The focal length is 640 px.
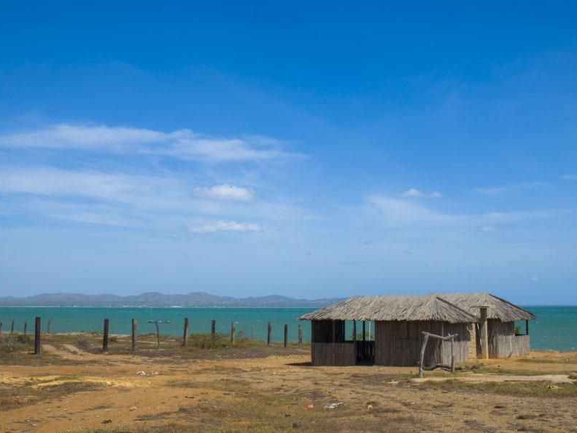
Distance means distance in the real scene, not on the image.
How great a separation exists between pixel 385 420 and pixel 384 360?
14.6 meters

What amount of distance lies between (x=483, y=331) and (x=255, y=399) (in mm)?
18221

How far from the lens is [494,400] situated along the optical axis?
54.1 feet

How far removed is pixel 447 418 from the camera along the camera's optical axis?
46.5 ft

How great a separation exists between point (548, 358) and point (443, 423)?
2234cm

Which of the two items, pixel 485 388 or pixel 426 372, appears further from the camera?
pixel 426 372

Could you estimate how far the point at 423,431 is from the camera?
13.0 meters

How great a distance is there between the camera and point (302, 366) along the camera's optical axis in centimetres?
3006

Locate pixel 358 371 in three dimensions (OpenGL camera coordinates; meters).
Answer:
(2.79, -6.24, -25.87)

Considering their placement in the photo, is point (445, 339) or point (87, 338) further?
point (87, 338)

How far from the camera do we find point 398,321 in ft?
93.3

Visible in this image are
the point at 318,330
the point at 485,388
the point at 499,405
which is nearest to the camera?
the point at 499,405

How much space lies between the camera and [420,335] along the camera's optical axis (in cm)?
2786

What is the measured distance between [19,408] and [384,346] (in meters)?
16.4

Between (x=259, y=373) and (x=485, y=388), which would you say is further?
(x=259, y=373)

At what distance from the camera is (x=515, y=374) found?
23314mm

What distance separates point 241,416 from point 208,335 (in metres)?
28.9

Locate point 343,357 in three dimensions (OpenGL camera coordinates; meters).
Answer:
(2.52, -6.44, -29.45)

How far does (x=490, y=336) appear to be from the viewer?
33485 millimetres

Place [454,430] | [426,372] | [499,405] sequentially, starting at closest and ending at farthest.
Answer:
[454,430], [499,405], [426,372]

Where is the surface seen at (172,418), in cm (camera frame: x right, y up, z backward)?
(-274, -477, -1526)

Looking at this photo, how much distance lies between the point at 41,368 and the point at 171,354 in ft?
31.4

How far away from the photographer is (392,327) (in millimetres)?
28622
